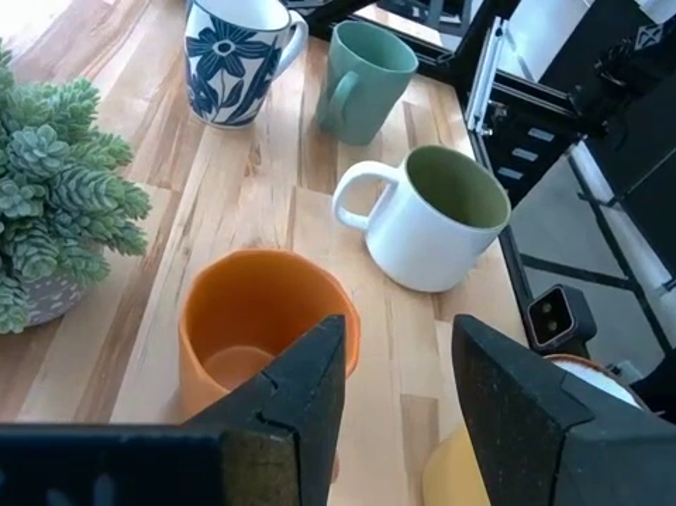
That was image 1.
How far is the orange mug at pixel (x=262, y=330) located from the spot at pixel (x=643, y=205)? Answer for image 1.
2.587 metres
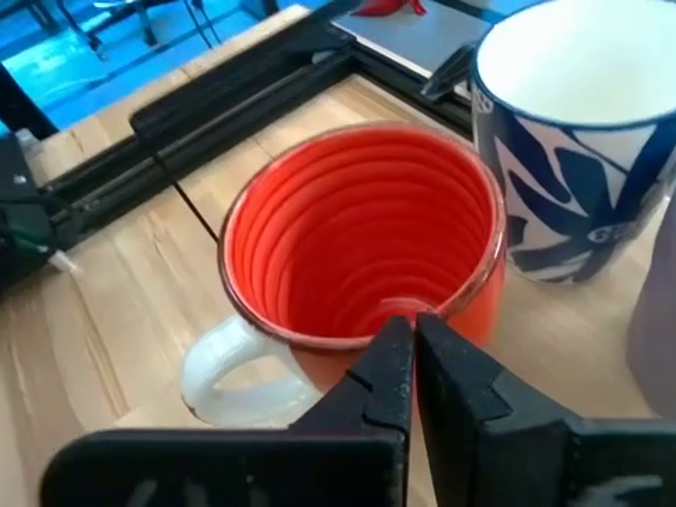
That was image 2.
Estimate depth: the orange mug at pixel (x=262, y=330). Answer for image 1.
0.296 metres
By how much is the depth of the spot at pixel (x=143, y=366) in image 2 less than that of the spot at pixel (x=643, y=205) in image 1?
1.972 metres
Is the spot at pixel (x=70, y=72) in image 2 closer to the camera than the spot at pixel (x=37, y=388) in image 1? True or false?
false
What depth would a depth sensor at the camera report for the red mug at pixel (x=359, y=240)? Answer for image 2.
0.180 metres
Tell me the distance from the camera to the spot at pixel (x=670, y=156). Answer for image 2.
0.143 metres
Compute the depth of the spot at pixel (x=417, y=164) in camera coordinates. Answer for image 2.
0.159 metres
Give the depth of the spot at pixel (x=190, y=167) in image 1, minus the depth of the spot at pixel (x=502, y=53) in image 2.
0.236 metres
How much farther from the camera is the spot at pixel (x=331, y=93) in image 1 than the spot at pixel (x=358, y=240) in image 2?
0.285 metres
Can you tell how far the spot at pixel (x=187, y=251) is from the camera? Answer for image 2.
0.357 metres
